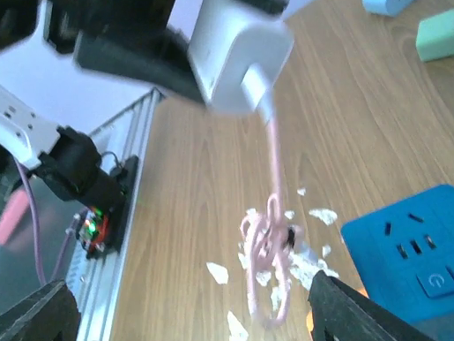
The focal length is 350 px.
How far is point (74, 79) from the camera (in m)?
0.767
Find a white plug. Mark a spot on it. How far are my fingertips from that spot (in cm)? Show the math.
Where the fingertips would meet: pixel (194, 297), depth ≈ 9.6 cm
White plug: pixel (237, 40), depth ≈ 12.8 cm
Ahead = object depth - fingertip depth = 12.8 - 9.6 = 3.2 cm
Right of the fingertips ≈ 1.6 cm
Down from the fingertips ≈ -8.4 cm
Distance = √(ahead² + right² + down²) = √(3.2² + 1.6² + (-8.4)²) = 9.1 cm
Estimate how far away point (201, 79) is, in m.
0.153
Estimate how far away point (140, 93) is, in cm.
79.1
